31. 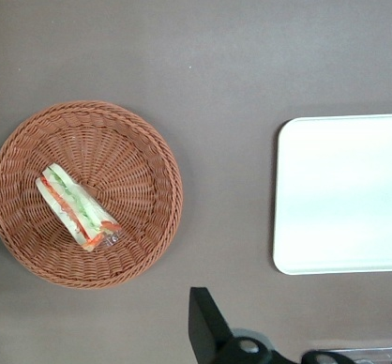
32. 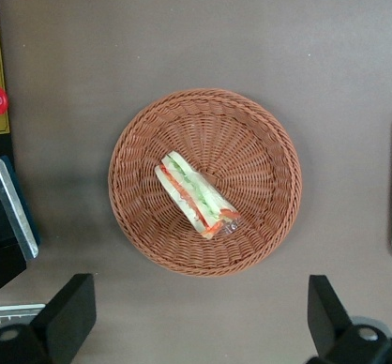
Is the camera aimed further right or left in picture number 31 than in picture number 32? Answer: Right
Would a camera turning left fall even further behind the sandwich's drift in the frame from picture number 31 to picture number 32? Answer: Yes
